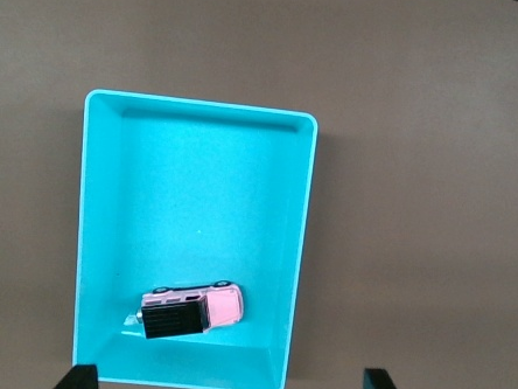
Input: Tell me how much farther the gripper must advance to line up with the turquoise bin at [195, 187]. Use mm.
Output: 420 mm.
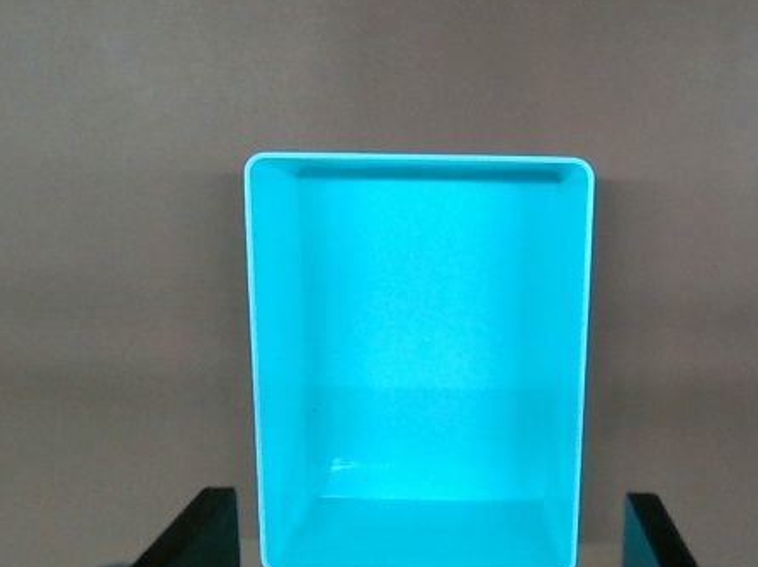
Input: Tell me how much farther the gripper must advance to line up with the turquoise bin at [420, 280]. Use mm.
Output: 402 mm.
